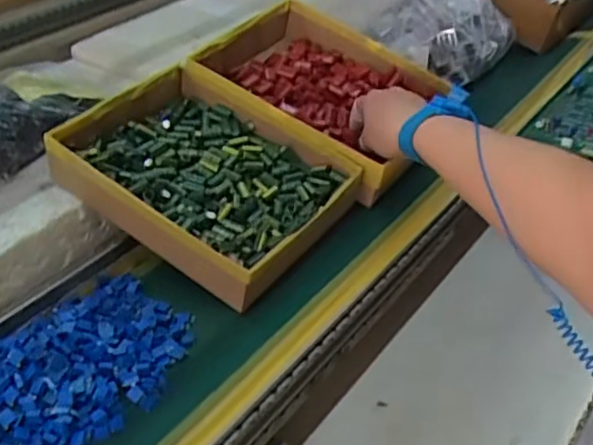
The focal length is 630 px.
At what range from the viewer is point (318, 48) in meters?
0.766

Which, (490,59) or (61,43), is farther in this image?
(61,43)

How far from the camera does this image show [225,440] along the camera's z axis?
17.10 inches

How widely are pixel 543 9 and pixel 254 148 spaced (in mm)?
550

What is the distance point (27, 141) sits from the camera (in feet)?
1.978

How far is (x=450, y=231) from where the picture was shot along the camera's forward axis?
65.0cm

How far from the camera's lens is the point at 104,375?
45.9cm

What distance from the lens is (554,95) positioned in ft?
2.751

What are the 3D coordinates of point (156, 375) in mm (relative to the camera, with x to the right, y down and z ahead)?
(-103, 113, 465)

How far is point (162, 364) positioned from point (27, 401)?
0.095 metres

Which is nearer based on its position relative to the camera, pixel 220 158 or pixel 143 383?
pixel 143 383

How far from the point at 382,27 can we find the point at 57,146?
46.8 cm

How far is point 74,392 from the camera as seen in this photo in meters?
0.443

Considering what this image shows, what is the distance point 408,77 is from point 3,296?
484mm

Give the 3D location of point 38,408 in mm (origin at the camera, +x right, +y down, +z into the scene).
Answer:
(-175, 126, 428)

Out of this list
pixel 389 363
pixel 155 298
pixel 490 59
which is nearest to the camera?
pixel 155 298

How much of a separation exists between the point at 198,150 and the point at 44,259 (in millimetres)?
174

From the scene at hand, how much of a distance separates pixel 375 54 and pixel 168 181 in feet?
1.036

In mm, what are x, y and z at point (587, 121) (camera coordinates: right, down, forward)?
(352, -122, 765)

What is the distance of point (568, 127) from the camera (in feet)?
2.463

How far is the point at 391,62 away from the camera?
0.733 m

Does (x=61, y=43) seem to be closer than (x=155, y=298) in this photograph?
No

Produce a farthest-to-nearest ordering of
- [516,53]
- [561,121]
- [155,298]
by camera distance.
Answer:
[516,53], [561,121], [155,298]
